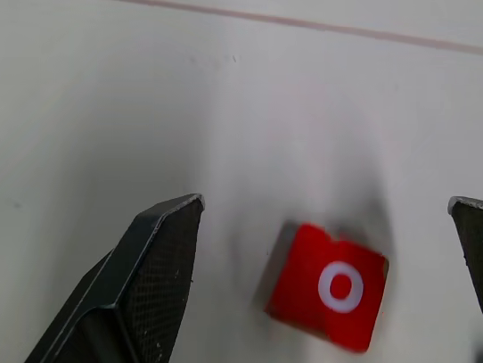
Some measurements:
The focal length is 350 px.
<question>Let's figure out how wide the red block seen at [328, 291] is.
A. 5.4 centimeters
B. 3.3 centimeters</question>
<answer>B</answer>
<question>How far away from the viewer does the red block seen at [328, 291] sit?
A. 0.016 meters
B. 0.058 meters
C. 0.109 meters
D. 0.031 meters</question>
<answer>C</answer>
